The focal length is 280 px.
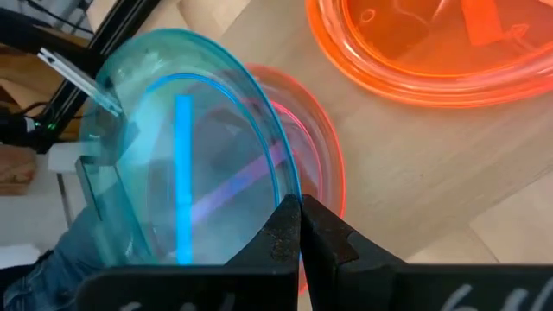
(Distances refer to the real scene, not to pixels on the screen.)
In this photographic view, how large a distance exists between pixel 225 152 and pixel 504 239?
24.5 centimetres

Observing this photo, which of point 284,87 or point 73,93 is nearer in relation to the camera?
point 284,87

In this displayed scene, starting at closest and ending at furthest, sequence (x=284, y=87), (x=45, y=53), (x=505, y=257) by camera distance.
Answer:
(x=284, y=87)
(x=505, y=257)
(x=45, y=53)

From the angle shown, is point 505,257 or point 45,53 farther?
point 45,53

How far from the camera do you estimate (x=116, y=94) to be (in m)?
0.200

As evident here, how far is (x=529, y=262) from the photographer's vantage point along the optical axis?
224 mm

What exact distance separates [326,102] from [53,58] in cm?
51.6

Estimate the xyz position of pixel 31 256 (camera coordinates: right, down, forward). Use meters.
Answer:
(-1.839, 0.749, 2.088)

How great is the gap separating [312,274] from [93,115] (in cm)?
20.6

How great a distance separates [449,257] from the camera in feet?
0.822

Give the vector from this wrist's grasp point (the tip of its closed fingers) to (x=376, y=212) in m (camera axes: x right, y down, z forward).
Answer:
(0.044, 0.012, 0.041)

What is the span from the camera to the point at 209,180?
168 mm

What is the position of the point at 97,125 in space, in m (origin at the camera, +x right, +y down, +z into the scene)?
(-0.134, -0.024, 0.209)

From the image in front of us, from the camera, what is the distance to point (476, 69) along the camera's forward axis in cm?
13.4

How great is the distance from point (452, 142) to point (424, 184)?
24 mm

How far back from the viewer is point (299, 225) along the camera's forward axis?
0.077 meters

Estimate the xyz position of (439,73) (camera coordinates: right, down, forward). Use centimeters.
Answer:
(8.5, -4.3, 14.2)

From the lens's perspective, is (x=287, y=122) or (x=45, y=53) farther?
(x=45, y=53)

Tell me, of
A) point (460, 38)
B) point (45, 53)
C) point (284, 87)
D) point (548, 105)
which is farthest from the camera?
point (45, 53)

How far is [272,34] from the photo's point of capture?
0.200 m

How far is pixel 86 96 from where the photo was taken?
57.6 cm

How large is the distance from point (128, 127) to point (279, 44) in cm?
12.3

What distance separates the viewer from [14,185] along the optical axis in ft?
7.593

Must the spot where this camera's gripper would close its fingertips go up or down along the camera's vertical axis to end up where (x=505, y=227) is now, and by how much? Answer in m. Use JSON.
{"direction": "down", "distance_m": 0.041}

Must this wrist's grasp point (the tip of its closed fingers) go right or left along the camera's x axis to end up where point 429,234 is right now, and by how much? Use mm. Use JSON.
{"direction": "right", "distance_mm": 66}

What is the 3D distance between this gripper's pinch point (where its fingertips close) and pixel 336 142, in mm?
67

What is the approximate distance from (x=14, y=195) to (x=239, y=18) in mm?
3243
